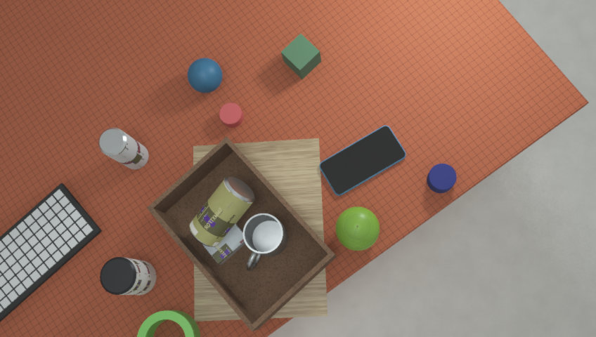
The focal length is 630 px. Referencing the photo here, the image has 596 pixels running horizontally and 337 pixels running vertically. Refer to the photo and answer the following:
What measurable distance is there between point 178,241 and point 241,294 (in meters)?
0.159

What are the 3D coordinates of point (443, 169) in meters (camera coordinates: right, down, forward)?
(0.271, 0.002, 1.178)

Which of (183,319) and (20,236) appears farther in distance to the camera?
(20,236)

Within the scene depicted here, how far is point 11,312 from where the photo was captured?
1.237 metres

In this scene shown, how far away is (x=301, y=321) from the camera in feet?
6.199

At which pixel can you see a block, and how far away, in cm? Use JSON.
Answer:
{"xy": [301, 56], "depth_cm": 123.0}

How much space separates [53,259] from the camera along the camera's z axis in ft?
4.050

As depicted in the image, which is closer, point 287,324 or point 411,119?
point 411,119

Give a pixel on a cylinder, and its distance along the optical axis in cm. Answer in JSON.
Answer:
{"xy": [231, 115], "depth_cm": 124.7}

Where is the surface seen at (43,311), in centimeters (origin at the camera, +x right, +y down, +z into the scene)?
(-49.5, 27.9, 123.2)

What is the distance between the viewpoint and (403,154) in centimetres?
121.9

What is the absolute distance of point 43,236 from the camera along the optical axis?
1.245 metres

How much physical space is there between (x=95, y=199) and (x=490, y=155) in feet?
2.570

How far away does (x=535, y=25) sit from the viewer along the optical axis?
2.005 meters

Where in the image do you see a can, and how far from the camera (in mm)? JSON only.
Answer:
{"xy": [123, 148], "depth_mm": 1145}

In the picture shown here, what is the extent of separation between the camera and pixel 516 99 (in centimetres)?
122.9

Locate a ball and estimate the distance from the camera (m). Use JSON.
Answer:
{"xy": [204, 75], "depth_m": 1.228}

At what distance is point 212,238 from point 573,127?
1295 millimetres

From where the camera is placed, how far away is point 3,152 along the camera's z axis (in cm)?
130.6

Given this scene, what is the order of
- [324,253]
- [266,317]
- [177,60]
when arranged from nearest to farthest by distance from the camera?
[266,317] < [324,253] < [177,60]

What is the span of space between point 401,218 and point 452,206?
2.502ft
